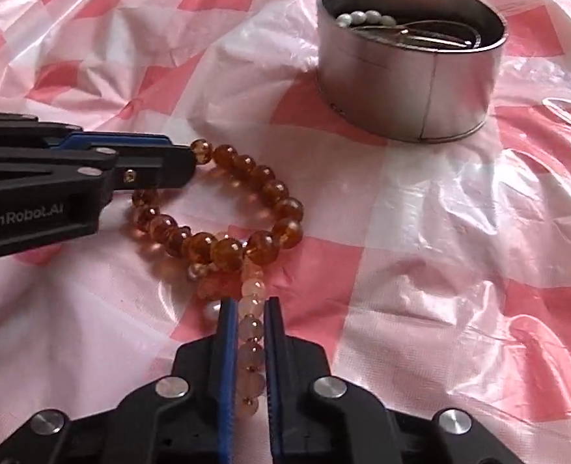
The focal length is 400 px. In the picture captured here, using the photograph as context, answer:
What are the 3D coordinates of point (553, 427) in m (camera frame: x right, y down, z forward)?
(0.084, 0.061, 0.092)

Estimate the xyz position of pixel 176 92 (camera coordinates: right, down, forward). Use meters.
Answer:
(-0.061, -0.079, 0.210)

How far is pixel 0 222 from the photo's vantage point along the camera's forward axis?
0.245ft

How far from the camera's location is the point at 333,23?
0.516ft

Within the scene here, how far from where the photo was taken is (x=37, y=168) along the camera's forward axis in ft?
0.292

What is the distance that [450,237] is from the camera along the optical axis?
143mm

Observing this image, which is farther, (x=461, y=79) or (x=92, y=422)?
(x=461, y=79)

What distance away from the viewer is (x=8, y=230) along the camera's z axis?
78 millimetres

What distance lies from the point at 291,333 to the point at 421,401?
49 mm

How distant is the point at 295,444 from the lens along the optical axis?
6.9 cm

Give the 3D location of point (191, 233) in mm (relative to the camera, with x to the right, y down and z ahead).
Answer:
(-38, 1, 158)

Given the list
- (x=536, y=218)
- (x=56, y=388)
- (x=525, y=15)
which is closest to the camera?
(x=56, y=388)

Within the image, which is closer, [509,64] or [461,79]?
[461,79]

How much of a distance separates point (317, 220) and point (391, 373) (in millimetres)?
65

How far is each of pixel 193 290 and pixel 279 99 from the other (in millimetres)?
107

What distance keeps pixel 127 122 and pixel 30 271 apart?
0.111 metres

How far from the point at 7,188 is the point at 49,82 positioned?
0.241 meters

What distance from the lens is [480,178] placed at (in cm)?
15.6

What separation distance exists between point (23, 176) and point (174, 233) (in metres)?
0.069

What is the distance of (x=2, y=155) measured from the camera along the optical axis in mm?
85

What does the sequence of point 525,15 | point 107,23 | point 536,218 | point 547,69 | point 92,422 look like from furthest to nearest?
1. point 107,23
2. point 525,15
3. point 547,69
4. point 536,218
5. point 92,422

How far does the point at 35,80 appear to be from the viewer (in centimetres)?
26.3

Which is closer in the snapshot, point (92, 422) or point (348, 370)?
point (92, 422)
